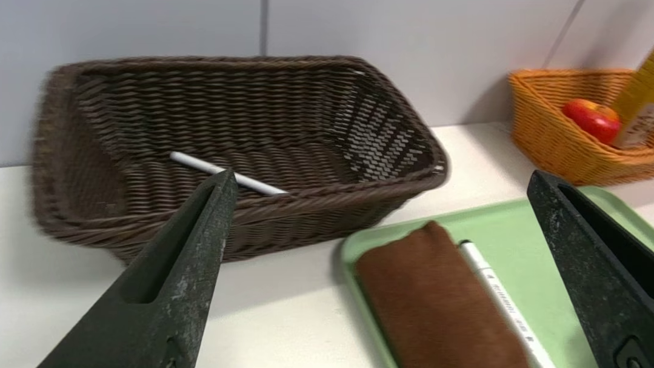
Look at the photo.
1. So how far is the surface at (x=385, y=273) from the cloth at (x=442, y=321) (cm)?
5.6 cm.
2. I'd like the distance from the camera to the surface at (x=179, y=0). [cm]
34.0 cm.
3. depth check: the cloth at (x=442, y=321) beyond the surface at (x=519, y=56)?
Nope.
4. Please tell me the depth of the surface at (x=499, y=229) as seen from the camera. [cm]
40.8 cm.
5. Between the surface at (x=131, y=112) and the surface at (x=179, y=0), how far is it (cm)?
11.1 cm.
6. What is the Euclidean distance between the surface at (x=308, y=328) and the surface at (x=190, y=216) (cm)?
23.7 cm.
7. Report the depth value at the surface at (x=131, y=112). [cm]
37.4 cm.
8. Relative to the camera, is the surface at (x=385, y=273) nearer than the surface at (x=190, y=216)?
Nope.
